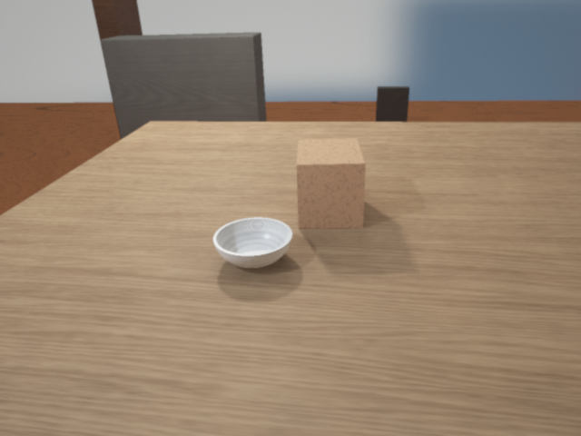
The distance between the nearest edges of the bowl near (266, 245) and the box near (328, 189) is 0.042 metres.
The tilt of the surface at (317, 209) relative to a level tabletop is 90 degrees.
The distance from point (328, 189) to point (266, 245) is 0.105 metres.
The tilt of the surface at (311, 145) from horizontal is 0 degrees.
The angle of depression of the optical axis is 27 degrees.
